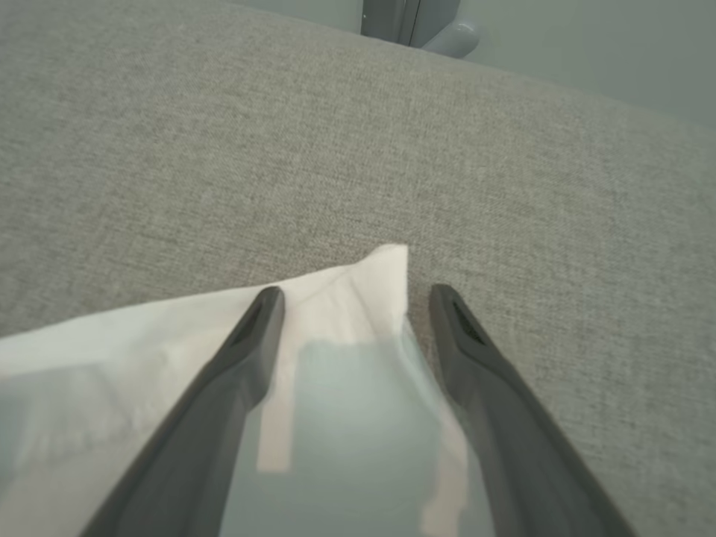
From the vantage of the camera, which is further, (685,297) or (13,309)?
(685,297)

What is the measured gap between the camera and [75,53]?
12.6 cm

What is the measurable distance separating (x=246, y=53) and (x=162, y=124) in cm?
4.5

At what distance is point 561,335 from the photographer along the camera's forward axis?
0.113 m

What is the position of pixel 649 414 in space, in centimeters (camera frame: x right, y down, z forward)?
(8.6, 4.3, 11.0)

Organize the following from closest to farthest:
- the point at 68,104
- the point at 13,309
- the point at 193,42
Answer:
1. the point at 13,309
2. the point at 68,104
3. the point at 193,42

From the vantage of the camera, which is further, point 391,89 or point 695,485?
point 391,89

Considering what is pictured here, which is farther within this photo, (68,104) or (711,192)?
(711,192)

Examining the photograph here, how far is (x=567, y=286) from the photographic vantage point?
0.120 metres

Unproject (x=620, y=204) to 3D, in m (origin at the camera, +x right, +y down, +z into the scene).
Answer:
(0.096, -0.023, 0.136)

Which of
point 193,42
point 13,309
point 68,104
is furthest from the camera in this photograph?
point 193,42

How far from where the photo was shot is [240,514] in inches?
3.25

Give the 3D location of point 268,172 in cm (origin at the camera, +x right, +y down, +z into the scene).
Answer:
(-2.9, -3.1, 11.9)

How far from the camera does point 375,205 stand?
12.0 cm

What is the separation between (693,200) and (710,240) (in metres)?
0.017

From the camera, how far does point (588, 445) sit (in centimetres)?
10.4

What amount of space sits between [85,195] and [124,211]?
1.4cm

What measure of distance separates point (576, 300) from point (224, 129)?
0.417 ft

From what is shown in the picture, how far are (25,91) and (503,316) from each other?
0.174 metres

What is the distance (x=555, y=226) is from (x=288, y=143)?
3.75 inches

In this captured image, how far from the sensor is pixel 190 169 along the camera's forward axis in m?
0.114

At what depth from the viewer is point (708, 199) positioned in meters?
0.144

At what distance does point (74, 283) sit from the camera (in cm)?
9.9
